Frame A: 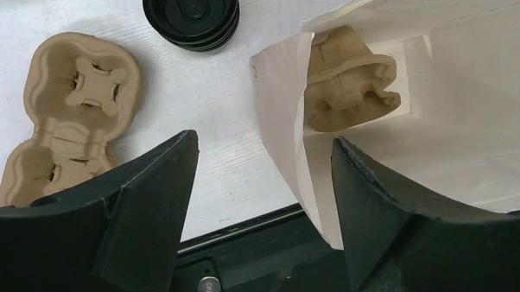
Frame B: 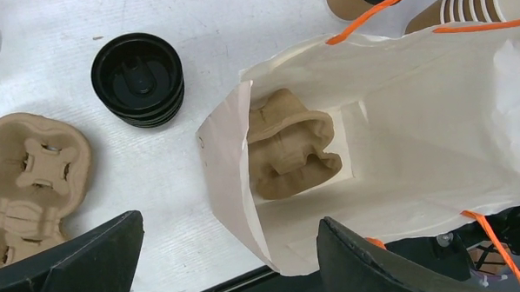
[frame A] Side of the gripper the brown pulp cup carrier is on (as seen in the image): left
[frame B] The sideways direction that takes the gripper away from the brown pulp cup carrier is right.
